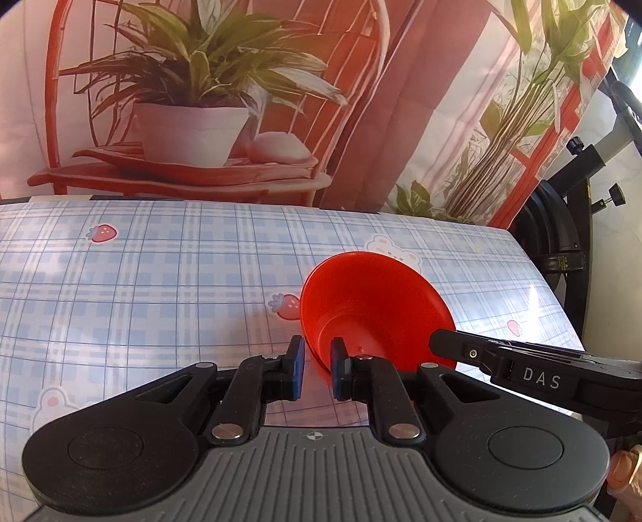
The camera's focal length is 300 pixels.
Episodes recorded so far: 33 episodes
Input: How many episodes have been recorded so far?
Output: 33 episodes
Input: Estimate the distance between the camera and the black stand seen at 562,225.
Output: Approx. 21.1 inches.
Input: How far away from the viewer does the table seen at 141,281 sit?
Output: Approx. 7.7 inches.
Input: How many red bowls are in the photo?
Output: There is one red bowl.
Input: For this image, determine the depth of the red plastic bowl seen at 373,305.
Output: Approx. 8.4 inches.
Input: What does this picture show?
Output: A black gripper reaches towards a red bowl on a blue-and-white checked tablecloth, with a backdrop picturing potted plants behind it.
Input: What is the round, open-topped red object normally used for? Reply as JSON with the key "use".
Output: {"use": "holding food or other small items"}
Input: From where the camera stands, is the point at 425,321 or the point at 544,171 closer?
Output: The point at 425,321.
